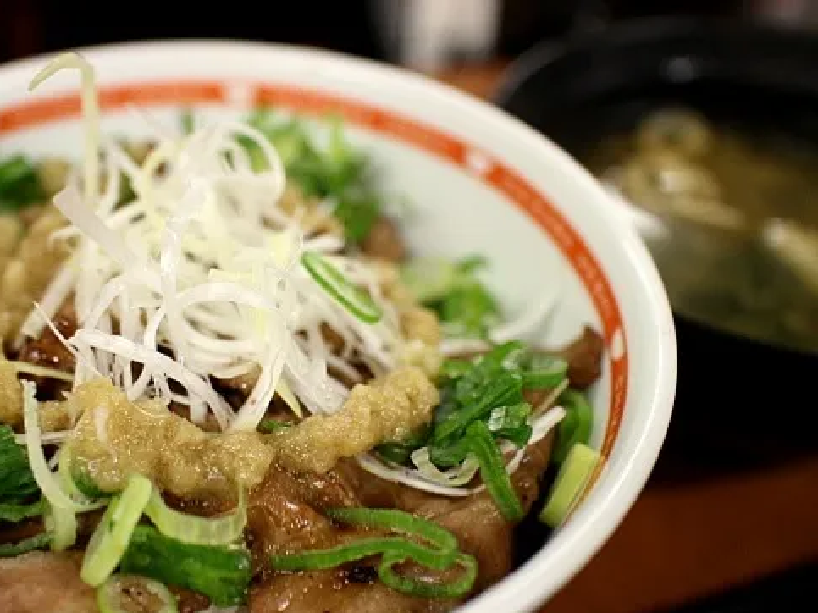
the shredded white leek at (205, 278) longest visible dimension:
73 millimetres.
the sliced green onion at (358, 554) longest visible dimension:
27 millimetres.
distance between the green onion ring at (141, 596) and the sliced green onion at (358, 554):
33 millimetres.
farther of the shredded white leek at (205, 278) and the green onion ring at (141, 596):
The shredded white leek.
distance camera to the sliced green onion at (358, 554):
233 millimetres.
